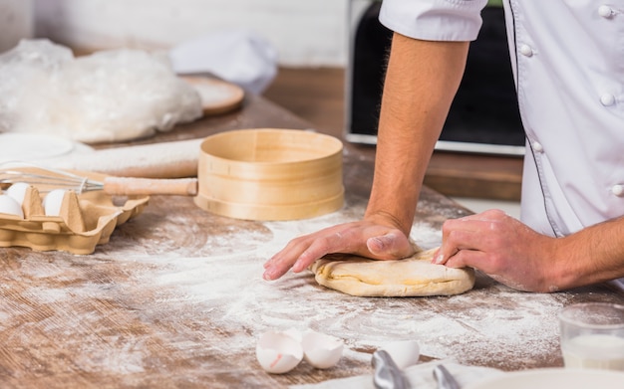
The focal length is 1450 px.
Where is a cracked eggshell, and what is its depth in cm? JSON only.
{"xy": [278, 352], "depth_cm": 147.7}
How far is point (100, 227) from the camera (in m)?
1.813
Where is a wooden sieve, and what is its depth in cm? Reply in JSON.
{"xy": [270, 174], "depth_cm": 195.1}
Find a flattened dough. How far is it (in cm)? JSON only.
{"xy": [392, 277], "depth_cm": 169.0}
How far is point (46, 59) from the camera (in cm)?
247.2
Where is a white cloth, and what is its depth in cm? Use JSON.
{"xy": [229, 58], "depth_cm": 324.1}
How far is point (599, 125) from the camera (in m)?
1.785
